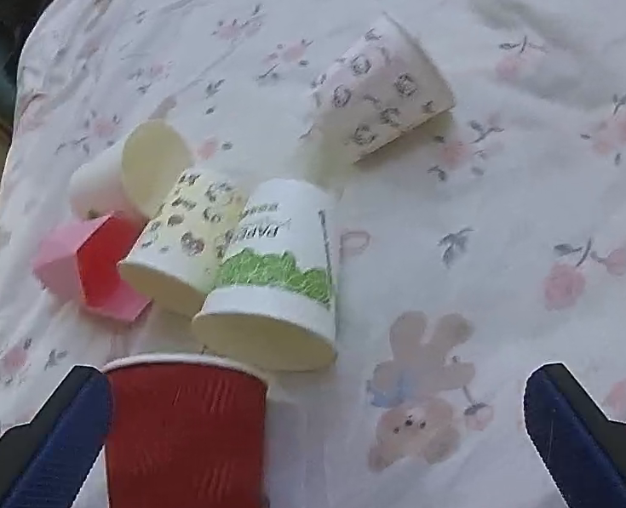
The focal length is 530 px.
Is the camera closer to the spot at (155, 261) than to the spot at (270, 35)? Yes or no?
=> Yes
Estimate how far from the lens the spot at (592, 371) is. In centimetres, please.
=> 19.9
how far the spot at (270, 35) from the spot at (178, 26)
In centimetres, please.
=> 12.8
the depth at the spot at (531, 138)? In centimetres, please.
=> 26.7
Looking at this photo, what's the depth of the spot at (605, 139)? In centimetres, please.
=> 24.1
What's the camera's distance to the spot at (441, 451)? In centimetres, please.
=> 21.6
